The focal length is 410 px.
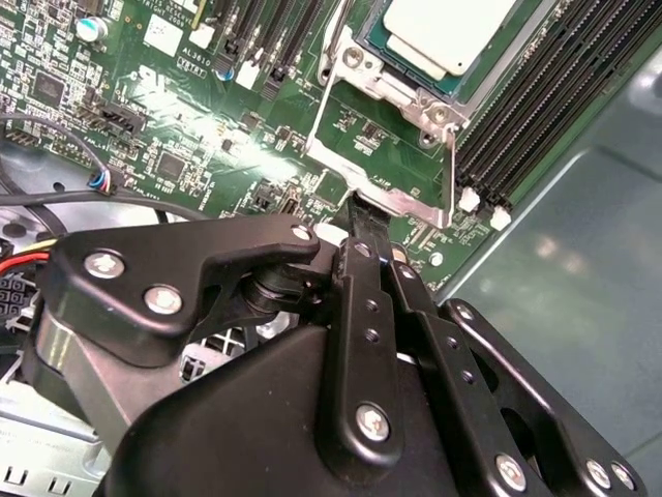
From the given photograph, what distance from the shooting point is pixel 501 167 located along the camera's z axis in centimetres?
20.0

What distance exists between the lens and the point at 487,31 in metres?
0.17

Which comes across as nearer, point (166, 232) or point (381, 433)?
point (381, 433)

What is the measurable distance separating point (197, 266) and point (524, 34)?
17.0 centimetres

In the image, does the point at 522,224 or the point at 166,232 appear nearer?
the point at 166,232

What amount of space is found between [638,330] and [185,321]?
15.0cm

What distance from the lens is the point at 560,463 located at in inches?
3.29

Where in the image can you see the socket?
[415, 104]

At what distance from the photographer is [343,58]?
0.558 feet

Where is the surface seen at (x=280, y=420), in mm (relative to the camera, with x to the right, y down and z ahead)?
(-8, 27, 64)

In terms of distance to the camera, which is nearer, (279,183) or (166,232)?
(166,232)

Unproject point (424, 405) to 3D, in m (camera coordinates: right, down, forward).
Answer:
(0.019, 0.032, 0.083)

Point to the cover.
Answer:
(419, 205)

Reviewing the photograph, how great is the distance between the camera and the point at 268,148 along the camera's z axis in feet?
0.64

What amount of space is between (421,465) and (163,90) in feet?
0.58

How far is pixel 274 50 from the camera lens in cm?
17.0

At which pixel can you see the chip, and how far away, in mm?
(447, 31), 164 mm

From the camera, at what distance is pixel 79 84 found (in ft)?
0.58

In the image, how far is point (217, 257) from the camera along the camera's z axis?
0.09 metres

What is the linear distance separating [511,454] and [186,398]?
0.181ft
